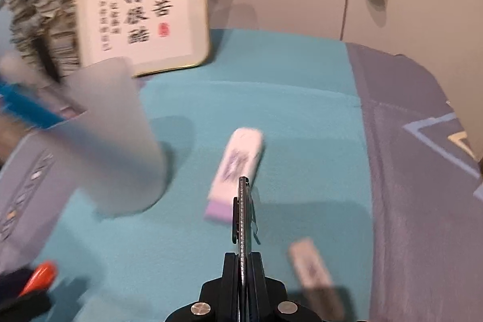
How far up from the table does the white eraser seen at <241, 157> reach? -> 1.9 centimeters.
